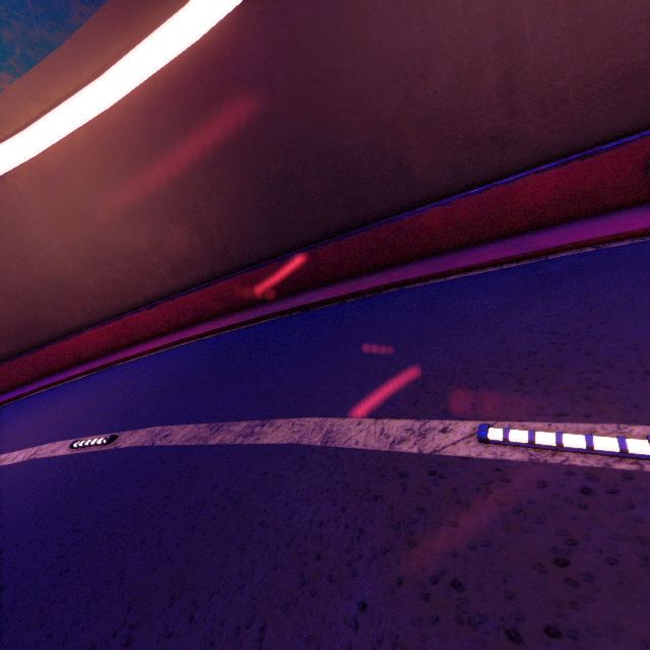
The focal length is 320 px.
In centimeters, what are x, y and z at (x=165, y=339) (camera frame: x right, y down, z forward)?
(-600, 55, 1219)

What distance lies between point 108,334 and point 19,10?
33.6ft

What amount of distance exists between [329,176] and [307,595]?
957 centimetres

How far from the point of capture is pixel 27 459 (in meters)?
6.67

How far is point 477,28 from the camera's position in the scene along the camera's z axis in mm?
6840

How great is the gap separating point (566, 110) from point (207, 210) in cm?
1018

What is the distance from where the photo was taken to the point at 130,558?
322cm

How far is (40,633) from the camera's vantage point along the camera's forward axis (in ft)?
9.27

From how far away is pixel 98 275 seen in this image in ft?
43.8

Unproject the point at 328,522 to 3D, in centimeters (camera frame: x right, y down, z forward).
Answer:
(3, 168, 276)

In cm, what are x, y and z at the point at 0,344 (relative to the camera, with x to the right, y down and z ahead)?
(-1472, 90, 1474)

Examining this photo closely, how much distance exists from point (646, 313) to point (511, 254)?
324cm

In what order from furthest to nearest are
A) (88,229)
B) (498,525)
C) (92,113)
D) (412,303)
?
(88,229)
(92,113)
(412,303)
(498,525)

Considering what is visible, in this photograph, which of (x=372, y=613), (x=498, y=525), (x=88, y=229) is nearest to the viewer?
(x=372, y=613)

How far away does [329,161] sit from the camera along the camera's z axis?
9.34 metres

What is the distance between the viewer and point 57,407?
9.56 meters

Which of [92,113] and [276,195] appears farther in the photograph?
[92,113]

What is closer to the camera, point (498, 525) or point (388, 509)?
point (498, 525)

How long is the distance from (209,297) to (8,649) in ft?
33.5

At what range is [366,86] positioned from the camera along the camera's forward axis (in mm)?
8203

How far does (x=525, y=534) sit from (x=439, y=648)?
34.2 inches

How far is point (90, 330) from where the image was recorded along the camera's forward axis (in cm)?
1367

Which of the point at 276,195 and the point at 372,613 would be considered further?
the point at 276,195
